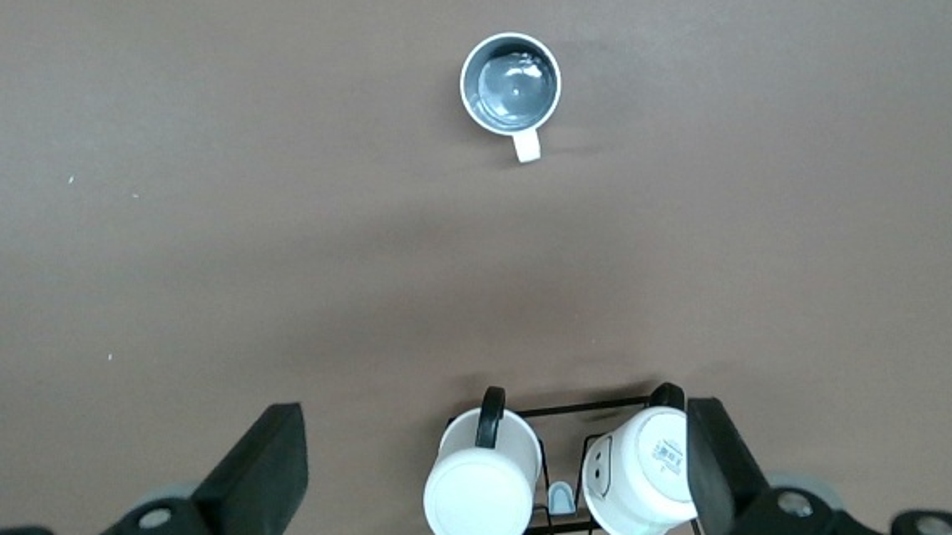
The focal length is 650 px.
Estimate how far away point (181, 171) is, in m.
0.64
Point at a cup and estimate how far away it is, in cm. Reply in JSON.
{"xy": [481, 482], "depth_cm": 49.6}
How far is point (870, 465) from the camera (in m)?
0.64
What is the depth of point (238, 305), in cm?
64.6
